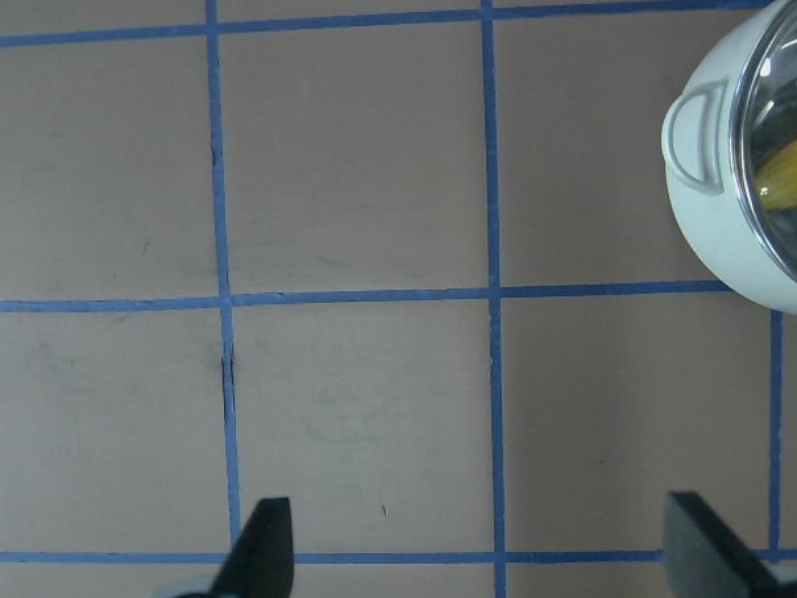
In its own frame, the gripper should go toward the lid by 27cm right and 15cm up.
The off-center distance of the pot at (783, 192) from the gripper centerline is 24cm right.
The along-axis distance from the fingertips to the pot works out to 28cm.
The gripper's vertical error to the pot, expressed in its own frame, is 10cm up.
